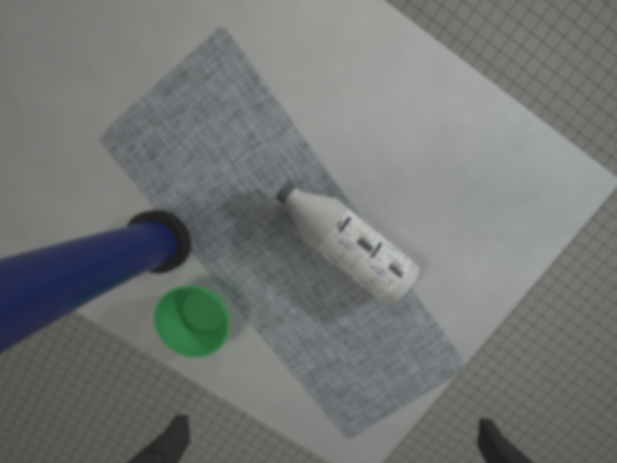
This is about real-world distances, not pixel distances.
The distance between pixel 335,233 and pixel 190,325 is 27.4 centimetres.
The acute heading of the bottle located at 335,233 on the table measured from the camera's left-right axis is 38°.
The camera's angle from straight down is 11°.
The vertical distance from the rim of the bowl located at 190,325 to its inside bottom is 4.5 centimetres.
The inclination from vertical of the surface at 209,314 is 90°.
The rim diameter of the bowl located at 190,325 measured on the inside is 9.9 centimetres.
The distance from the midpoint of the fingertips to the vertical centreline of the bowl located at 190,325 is 23.9 centimetres.
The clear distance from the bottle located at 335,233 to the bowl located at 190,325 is 14.0 centimetres.
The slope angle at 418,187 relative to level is 0°.
